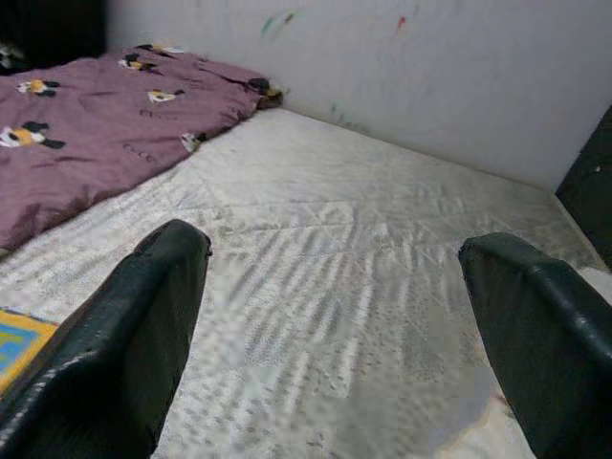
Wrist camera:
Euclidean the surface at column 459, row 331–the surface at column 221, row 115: 909 mm
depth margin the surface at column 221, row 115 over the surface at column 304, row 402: 709 mm
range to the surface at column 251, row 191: 915 mm
